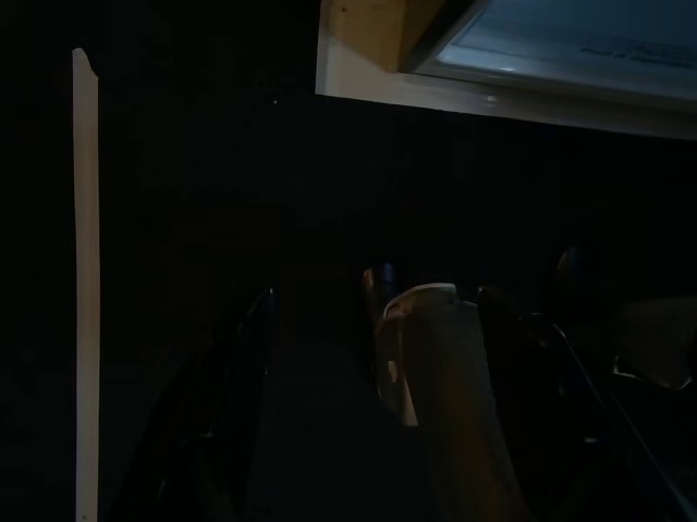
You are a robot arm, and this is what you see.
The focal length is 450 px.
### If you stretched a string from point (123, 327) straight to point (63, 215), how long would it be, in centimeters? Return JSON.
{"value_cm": 17.5}

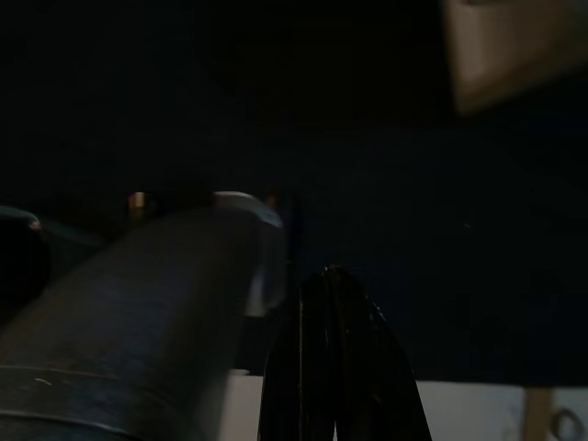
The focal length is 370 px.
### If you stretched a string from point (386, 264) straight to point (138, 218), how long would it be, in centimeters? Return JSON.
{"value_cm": 43.9}

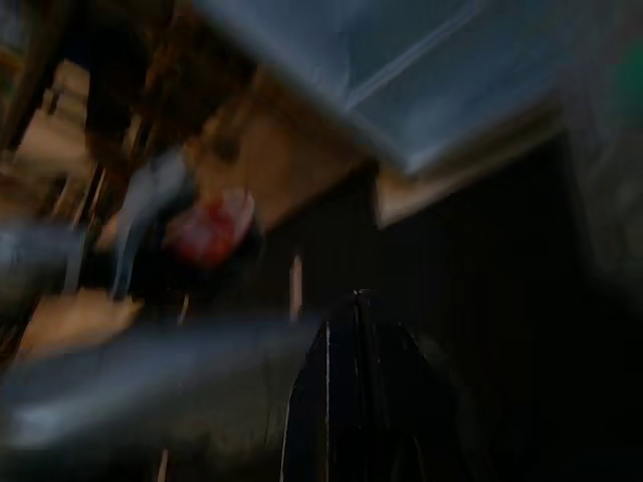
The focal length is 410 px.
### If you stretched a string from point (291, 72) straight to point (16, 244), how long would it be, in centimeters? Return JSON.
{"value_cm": 50.2}

